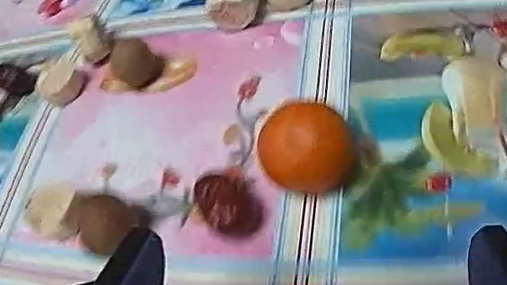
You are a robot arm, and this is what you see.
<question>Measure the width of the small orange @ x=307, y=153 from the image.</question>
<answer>32 millimeters.</answer>
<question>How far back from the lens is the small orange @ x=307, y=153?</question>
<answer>168 millimeters.</answer>
